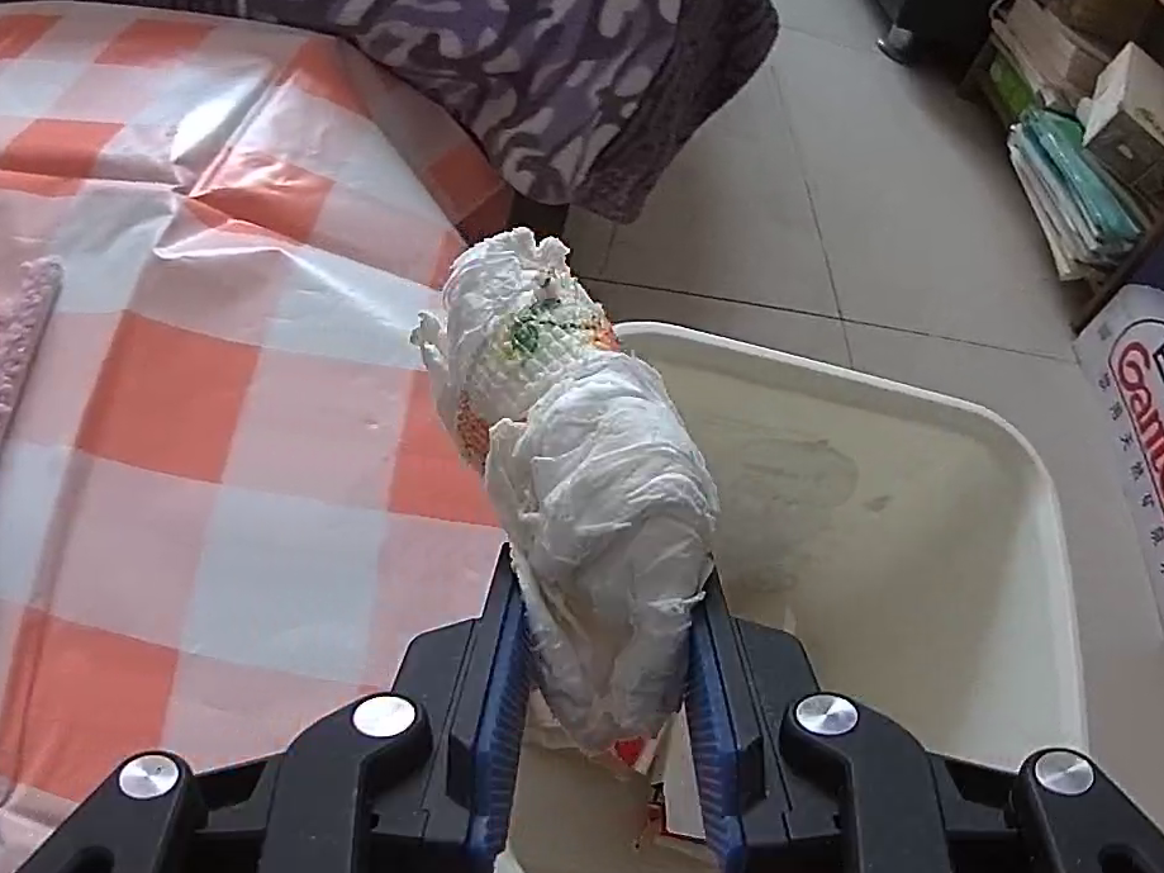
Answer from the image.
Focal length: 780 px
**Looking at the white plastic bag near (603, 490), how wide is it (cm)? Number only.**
3.0

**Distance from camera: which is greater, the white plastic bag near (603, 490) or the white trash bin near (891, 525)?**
white trash bin

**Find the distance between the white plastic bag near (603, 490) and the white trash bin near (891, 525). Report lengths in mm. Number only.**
318

